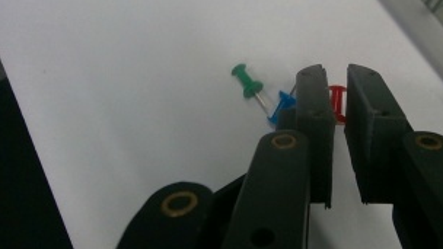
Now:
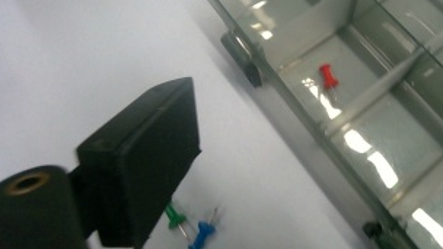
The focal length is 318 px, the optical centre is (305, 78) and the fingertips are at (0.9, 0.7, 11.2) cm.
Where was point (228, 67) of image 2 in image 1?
out of view
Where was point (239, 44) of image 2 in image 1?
out of view
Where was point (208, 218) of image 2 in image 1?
[289, 88]
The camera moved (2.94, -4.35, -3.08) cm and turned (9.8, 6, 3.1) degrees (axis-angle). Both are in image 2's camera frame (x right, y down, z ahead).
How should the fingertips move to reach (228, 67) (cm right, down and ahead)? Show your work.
In image 1: out of view, so can't triangulate
Depth by eye ≈ 19.1 cm
Right of the camera = (x − centre x) × depth / focal length = (228 − 305) × 19.1 / 318 = -4.6 cm
Down from the camera = (y − centre y) × depth / focal length = (67 − 78) × 19.1 / 318 = -0.7 cm
From the fingertips = (right, down, depth) − fingertips = (-4.6, -0.7, 19.1) − (0.9, 0.7, 11.2) = (-5.5, -1.4, 7.9) cm
Between the fingers? no
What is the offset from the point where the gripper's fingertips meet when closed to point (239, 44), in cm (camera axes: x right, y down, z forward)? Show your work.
In image 1: out of view, so can't triangulate
Depth by eye ≈ 15.7 cm
Right of the camera = (x − centre x) × depth / focal length = (239 − 305) × 15.7 / 318 = -3.3 cm
Down from the camera = (y − centre y) × depth / focal length = (44 − 78) × 15.7 / 318 = -1.7 cm
From the fingertips = (right, down, depth) − fingertips = (-3.3, -1.7, 15.7) − (0.9, 0.7, 11.2) = (-4.2, -2.4, 4.5) cm
Between the fingers? no
